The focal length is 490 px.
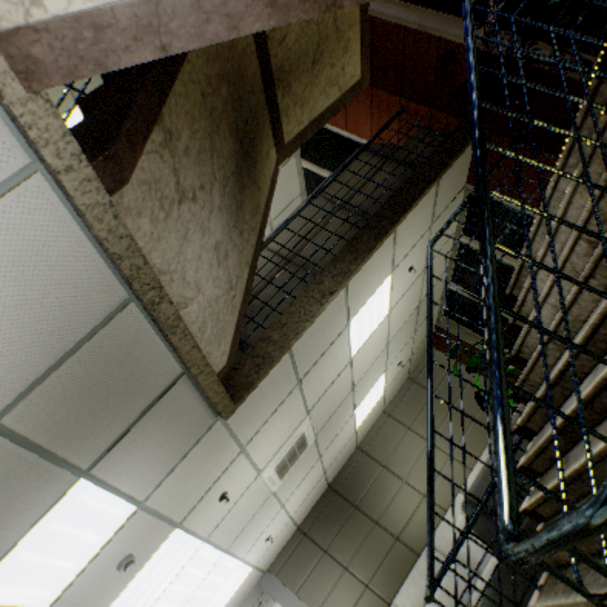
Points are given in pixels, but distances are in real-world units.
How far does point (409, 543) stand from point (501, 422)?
8668 millimetres

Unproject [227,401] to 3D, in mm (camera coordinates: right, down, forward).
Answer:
(-673, 890, 4438)

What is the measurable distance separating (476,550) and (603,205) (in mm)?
7318

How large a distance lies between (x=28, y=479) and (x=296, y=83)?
16.4 feet

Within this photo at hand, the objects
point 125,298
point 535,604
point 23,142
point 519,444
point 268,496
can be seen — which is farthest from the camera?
point 268,496

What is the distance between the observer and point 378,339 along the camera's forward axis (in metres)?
7.67

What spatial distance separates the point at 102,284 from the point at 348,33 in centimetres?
515

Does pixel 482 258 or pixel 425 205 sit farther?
pixel 425 205

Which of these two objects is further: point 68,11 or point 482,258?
point 482,258

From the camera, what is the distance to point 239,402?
4651mm

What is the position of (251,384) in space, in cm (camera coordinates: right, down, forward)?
(-48, 78, 470)

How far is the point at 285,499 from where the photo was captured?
7908mm

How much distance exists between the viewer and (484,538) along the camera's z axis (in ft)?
13.1

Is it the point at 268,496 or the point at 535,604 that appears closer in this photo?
the point at 535,604

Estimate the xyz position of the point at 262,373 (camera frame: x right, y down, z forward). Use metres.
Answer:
(-0.38, 0.69, 4.75)

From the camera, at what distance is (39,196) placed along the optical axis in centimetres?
227

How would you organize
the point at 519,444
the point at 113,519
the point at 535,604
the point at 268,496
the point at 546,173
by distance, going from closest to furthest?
the point at 535,604 < the point at 113,519 < the point at 519,444 < the point at 546,173 < the point at 268,496

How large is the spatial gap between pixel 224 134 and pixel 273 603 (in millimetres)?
11106

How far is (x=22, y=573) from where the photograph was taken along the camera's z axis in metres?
3.45

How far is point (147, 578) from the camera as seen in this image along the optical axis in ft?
16.8

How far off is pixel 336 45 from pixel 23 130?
5179 mm

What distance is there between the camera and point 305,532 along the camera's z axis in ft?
31.2

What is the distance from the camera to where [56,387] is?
2.88 metres
